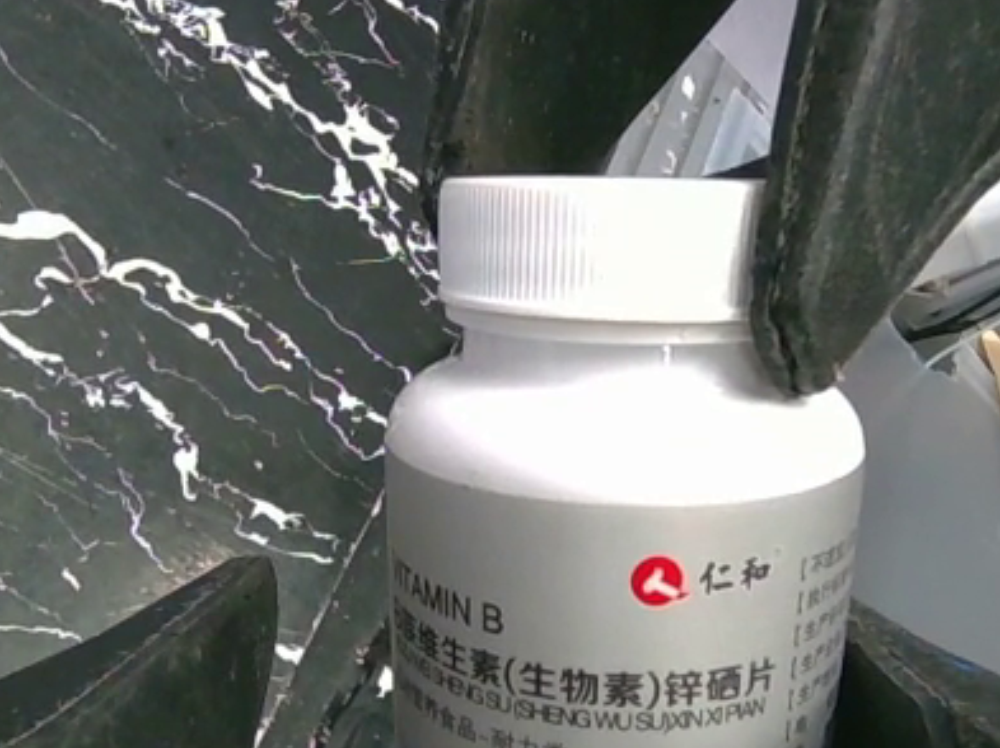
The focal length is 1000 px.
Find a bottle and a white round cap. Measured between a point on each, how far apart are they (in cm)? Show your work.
Bottle: at (624, 522), depth ≈ 8.7 cm
White round cap: at (533, 248), depth ≈ 8.9 cm
Gap across the image ≈ 2.6 cm
Depth gap = 8.9 − 8.7 = 0.2 cm
Distance = √(gap across the image² + depth gap²) = √(2.6² + 0.2²) = 2.6 cm
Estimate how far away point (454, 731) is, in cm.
10.0
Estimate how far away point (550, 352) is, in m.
0.092
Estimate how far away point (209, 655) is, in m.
0.120
